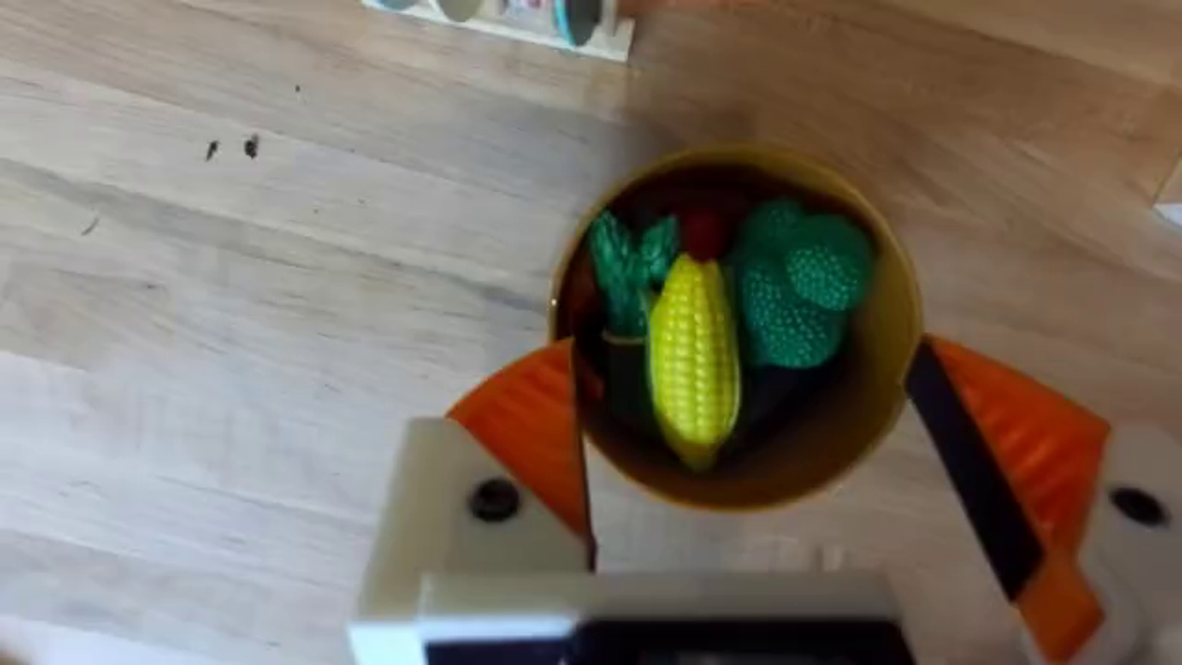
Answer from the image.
What would you say the width of the vegetable is (cm)?
approximately 3.2 cm
depth of the bucket
[cm]
approximately 26.1 cm
